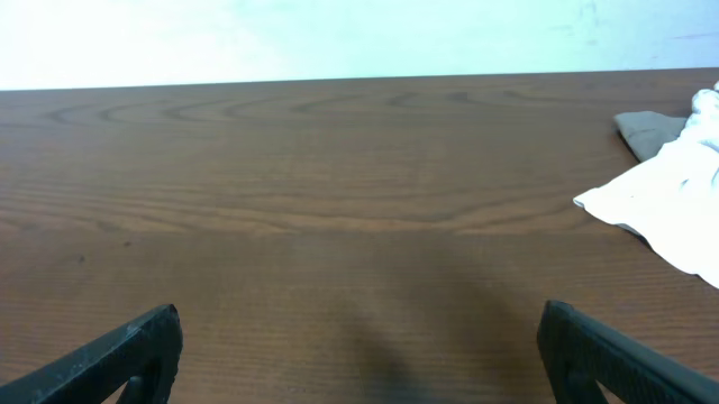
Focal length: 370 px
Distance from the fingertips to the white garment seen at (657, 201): 341 millimeters.
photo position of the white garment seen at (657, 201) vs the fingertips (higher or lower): Higher.
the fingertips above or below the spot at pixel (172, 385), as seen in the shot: Above.
